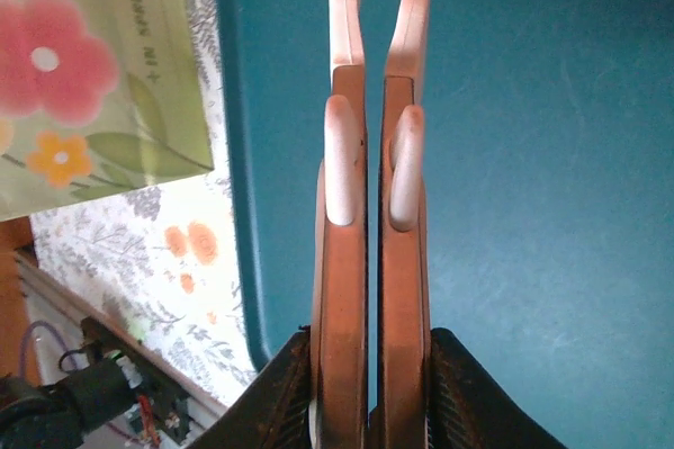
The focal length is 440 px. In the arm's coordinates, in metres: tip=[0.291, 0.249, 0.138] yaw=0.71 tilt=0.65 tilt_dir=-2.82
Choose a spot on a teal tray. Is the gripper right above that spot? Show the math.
Teal tray: at (571, 101)
Going straight down, the gripper lands at: (529, 222)
Gap right in the image ≈ 0.013 m
Gap up in the image ≈ 0.052 m
Image right, in the arm's axes = (cos(yaw), sin(yaw)) = (cos(0.71), sin(0.71)) = (0.758, 0.652)
Image up, in the arm's axes = (-sin(yaw), cos(yaw)) = (-0.652, 0.758)
Move = gap right · image right + gap up · image up = 0.013 · (0.758, 0.652) + 0.052 · (-0.652, 0.758) = (-0.024, 0.048) m
New position = tip + move = (0.291, 0.249) + (-0.024, 0.048) = (0.267, 0.297) m
Distance to move = √((-0.024)² + 0.048²) = 0.054 m
Lined up (within 0.02 m)? 0.054 ≥ 0.02, so no
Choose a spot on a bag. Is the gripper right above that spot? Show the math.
Bag: at (104, 115)
Going straight down, the gripper lands at: (529, 222)
Gap right in the image ≈ -0.227 m
Gap up in the image ≈ 0.049 m
Image right, in the arm's axes = (cos(yaw), sin(yaw)) = (cos(0.71), sin(0.71)) = (0.758, 0.652)
Image up, in the arm's axes = (-sin(yaw), cos(yaw)) = (-0.652, 0.758)
Move = gap right · image right + gap up · image up = -0.227 · (0.758, 0.652) + 0.049 · (-0.652, 0.758) = (-0.204, -0.111) m
New position = tip + move = (0.291, 0.249) + (-0.204, -0.111) = (0.087, 0.138) m
Distance to move = √((-0.204)² + (-0.111)²) = 0.232 m
Lined up (within 0.02 m)? 0.232 ≥ 0.02, so no
